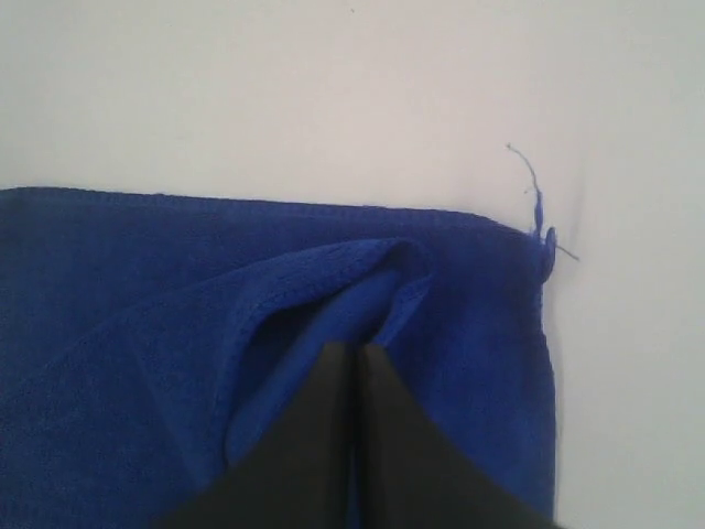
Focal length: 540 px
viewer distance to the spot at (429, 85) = 24.4 cm
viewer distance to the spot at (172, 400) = 22.2 cm
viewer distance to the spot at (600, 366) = 20.1 cm
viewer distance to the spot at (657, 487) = 18.8 cm
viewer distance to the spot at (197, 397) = 22.0 cm
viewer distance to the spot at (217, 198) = 24.8 cm
